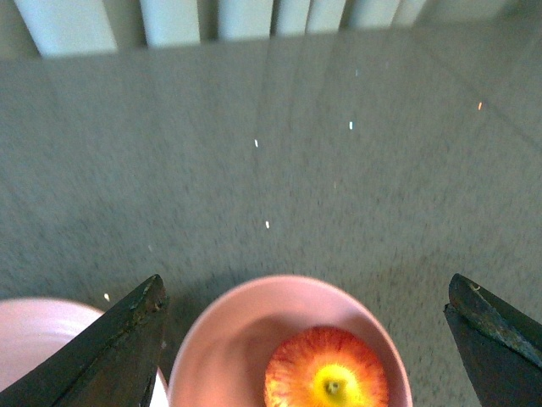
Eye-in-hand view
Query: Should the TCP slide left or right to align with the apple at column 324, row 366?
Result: right
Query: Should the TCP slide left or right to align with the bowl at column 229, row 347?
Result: left
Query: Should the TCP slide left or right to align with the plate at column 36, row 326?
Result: left
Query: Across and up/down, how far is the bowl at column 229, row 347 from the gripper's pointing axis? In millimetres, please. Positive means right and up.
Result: (-36, -119)
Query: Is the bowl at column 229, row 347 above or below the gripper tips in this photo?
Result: below
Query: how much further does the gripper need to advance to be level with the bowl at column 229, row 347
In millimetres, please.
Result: 68
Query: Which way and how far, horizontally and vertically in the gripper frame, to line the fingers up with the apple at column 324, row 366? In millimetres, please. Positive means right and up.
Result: (20, -96)
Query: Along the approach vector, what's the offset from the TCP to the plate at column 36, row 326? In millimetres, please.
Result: 71
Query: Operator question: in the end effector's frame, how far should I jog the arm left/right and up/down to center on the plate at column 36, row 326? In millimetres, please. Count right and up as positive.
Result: (-158, -103)
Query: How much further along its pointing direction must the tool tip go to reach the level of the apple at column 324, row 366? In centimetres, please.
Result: 3.8
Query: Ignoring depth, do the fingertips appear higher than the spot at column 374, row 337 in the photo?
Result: yes
